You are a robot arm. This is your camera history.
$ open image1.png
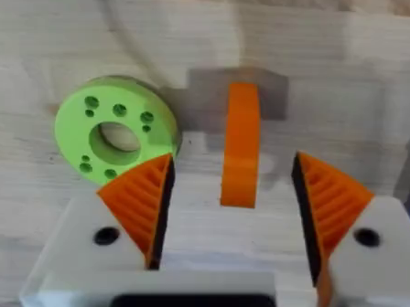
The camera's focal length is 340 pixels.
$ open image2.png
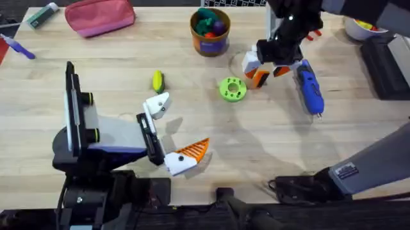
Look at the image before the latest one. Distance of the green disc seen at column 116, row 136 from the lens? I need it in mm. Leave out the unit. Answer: 269
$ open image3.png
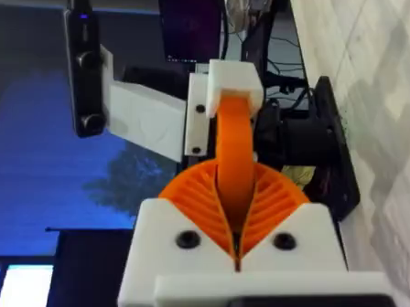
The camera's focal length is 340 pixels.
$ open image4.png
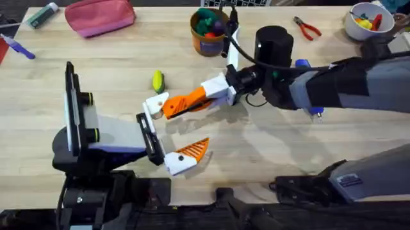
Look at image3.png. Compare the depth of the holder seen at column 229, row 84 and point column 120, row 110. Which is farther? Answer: point column 120, row 110
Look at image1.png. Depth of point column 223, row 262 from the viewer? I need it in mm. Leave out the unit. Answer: 343
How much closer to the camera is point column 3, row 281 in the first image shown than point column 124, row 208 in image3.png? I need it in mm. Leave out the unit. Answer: 2199
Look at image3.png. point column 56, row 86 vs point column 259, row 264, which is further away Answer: point column 56, row 86
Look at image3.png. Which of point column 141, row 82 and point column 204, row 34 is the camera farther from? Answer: point column 204, row 34
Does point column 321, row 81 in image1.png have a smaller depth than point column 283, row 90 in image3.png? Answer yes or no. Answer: yes
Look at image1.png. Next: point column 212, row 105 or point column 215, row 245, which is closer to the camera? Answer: point column 212, row 105
